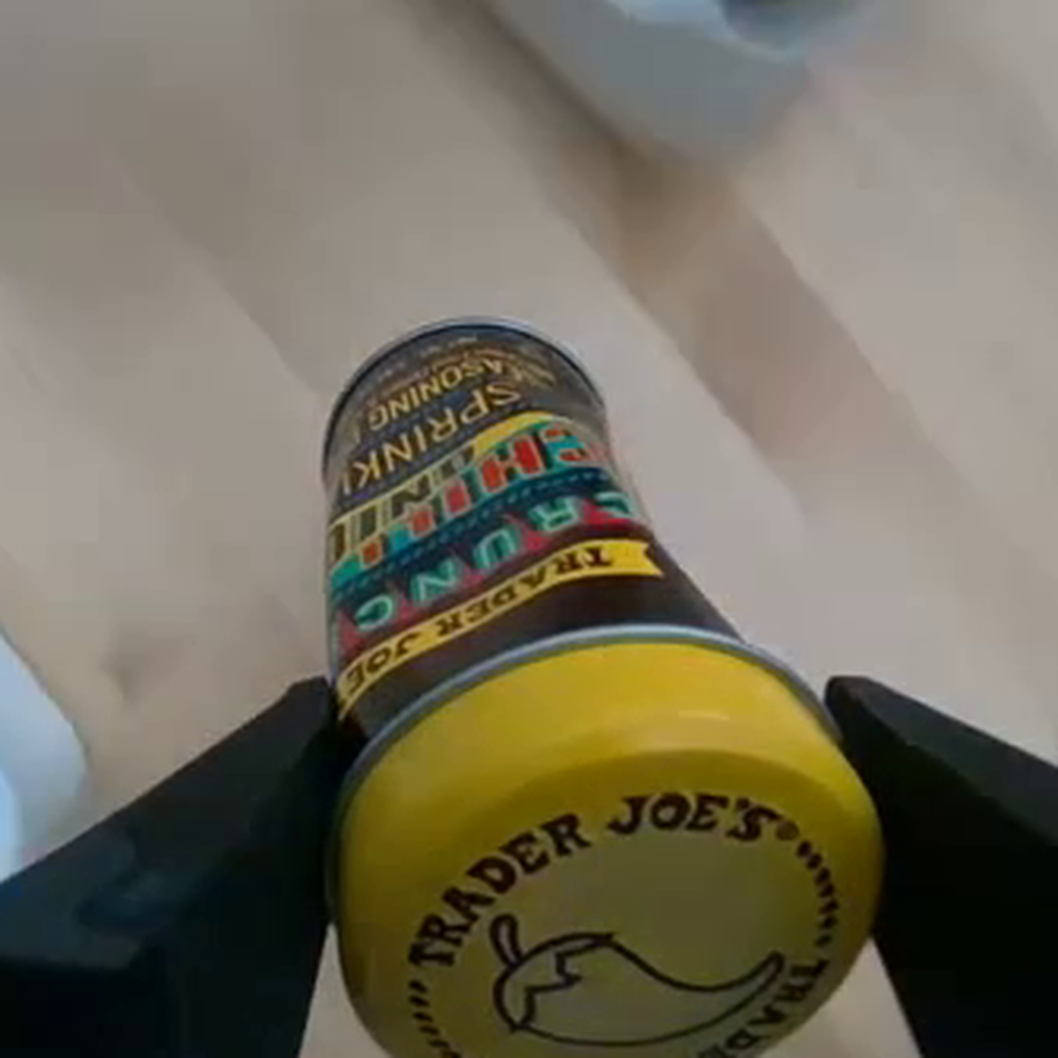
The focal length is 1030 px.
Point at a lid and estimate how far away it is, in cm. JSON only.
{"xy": [611, 873], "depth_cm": 8.1}
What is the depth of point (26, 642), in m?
0.283
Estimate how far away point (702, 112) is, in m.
0.285
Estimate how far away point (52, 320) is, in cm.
29.1
